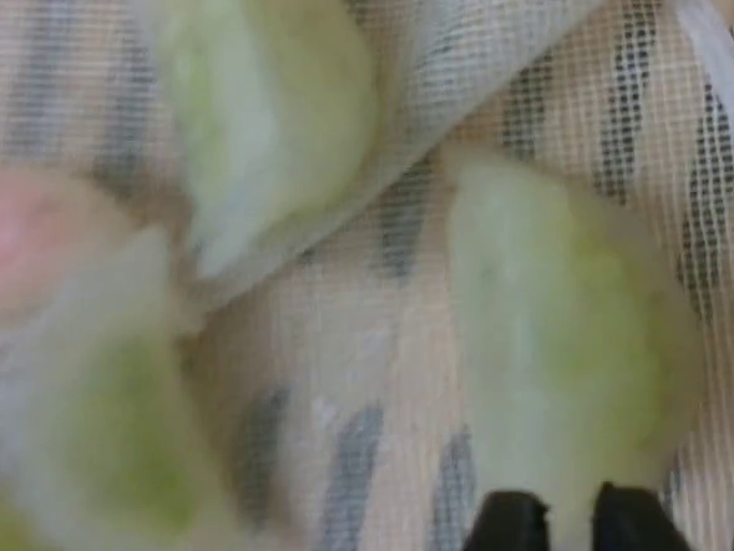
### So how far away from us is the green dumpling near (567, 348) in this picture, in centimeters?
13

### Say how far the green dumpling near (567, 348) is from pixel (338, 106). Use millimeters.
40

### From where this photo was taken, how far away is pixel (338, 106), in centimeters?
14

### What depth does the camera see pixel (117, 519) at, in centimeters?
14

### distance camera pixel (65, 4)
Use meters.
0.15

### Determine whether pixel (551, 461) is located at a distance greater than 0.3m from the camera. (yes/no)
no

